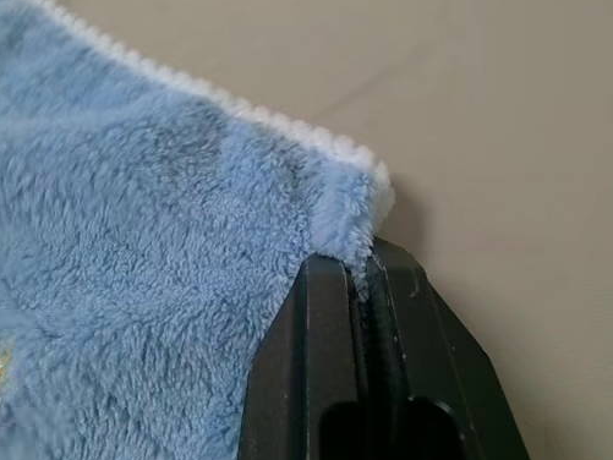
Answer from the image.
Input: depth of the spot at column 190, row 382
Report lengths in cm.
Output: I'd estimate 8.6 centimeters.
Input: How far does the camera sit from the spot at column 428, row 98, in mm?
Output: I'd estimate 133 millimeters.
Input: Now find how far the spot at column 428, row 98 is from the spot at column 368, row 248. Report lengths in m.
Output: roughly 0.065 meters
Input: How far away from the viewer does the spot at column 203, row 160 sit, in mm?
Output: Estimated at 107 millimeters.
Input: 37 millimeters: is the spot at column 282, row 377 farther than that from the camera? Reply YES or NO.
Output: YES
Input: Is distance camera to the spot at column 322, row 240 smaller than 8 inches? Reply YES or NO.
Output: YES
